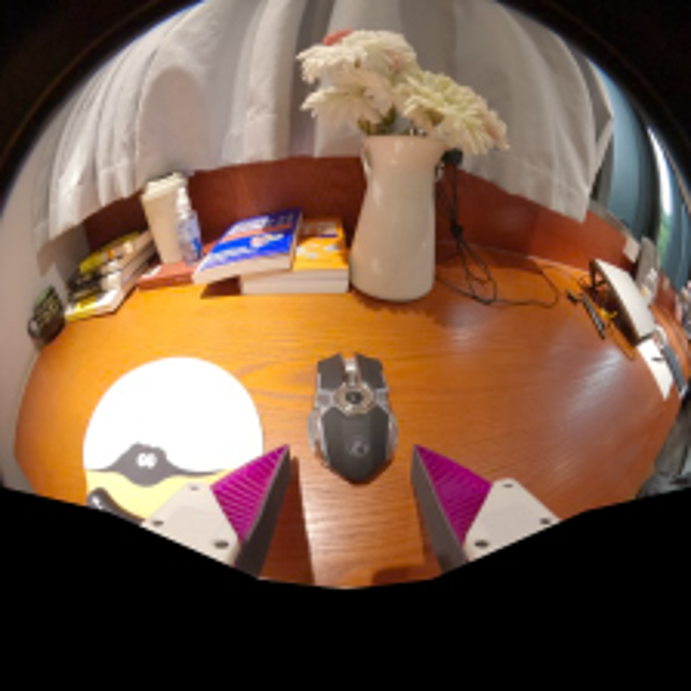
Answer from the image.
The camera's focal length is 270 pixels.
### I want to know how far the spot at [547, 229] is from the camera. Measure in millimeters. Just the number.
499

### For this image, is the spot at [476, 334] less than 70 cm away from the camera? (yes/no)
Yes.

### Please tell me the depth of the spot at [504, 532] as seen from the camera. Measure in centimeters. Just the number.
6.1

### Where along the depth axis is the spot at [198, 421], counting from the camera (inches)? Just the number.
8.6

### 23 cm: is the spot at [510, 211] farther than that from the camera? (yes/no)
Yes.

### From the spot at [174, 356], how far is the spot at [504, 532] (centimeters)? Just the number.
34.3

